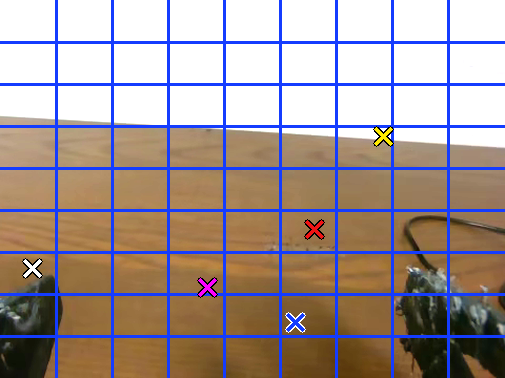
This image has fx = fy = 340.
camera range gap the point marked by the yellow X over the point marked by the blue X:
32.1cm
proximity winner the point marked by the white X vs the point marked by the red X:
the point marked by the white X
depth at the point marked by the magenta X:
30.5cm
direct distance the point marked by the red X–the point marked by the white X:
28.8cm
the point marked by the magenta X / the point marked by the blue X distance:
8.1cm
